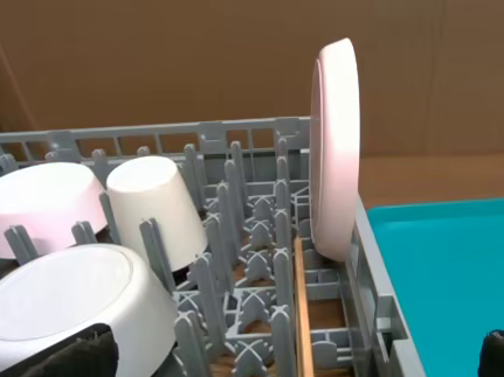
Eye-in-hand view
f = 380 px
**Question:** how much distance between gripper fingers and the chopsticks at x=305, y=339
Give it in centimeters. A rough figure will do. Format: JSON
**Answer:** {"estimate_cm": 17}

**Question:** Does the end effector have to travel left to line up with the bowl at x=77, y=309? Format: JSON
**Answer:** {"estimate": true}

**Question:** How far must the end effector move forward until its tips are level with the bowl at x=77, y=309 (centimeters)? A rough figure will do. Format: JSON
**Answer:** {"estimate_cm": 9}

